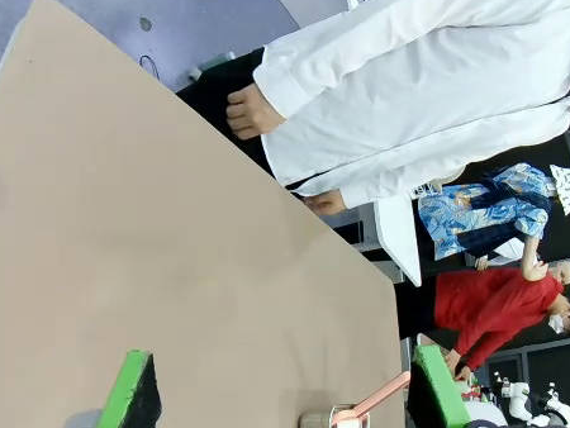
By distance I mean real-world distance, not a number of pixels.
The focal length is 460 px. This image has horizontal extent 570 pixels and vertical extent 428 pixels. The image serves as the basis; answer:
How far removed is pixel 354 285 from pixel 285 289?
0.33 metres

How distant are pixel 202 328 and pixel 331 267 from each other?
1.401ft

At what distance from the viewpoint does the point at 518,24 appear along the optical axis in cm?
60.4

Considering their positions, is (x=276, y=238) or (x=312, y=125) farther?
(x=312, y=125)

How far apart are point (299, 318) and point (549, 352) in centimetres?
416.8

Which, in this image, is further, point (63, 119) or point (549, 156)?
point (549, 156)

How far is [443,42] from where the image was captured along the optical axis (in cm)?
65.6

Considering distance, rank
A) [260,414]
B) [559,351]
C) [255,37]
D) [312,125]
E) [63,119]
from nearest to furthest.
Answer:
[63,119]
[260,414]
[312,125]
[255,37]
[559,351]

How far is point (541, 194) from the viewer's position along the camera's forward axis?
6.223 feet

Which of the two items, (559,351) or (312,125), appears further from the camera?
(559,351)

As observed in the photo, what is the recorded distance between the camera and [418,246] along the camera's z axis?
2224mm

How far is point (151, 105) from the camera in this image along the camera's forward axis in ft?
1.60

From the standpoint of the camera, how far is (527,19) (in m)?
0.59

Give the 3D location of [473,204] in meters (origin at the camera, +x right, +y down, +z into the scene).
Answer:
(0.888, -0.050, 2.052)

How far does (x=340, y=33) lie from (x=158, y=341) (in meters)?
0.46

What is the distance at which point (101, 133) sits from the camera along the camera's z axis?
1.349 feet

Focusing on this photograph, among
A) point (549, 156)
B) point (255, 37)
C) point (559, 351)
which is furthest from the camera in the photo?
point (549, 156)

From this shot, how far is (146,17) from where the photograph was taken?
183.8 cm

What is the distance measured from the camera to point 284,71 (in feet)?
2.05

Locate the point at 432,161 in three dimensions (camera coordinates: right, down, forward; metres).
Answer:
(0.271, -0.098, 0.815)

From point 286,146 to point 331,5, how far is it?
10.585 ft

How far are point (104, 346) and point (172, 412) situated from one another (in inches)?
4.16

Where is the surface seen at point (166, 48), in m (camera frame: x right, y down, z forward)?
(-0.528, -0.746, 1.934)
